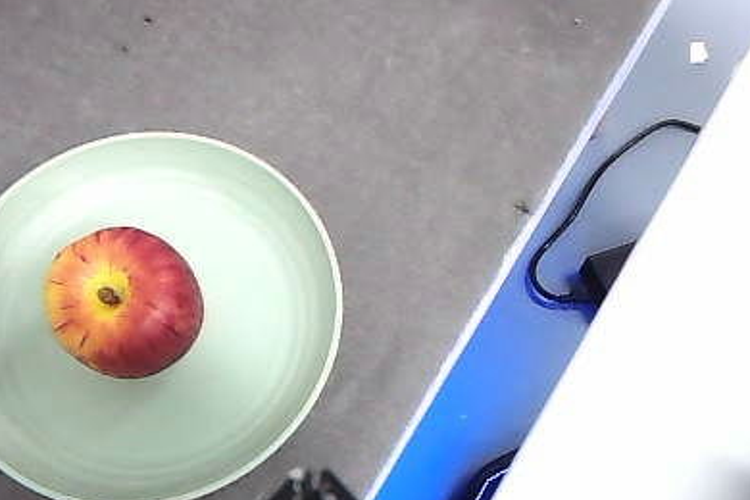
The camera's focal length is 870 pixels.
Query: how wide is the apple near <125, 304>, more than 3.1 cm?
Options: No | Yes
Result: Yes
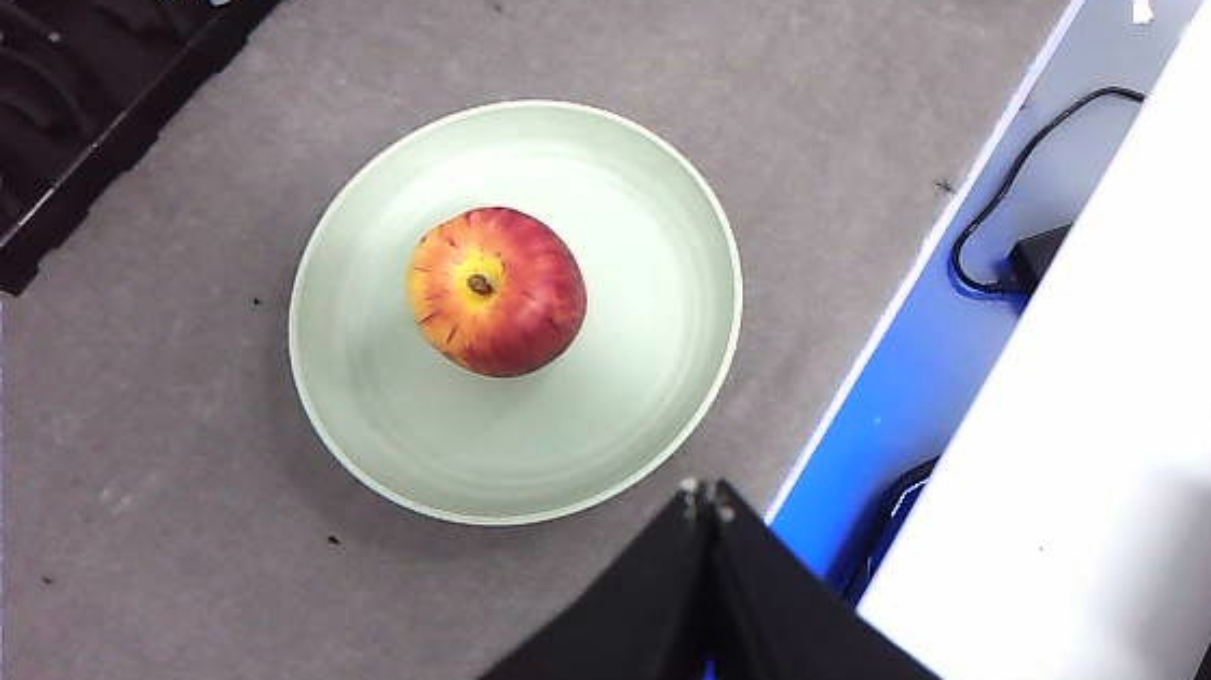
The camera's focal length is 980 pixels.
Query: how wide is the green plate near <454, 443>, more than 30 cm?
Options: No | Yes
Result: No
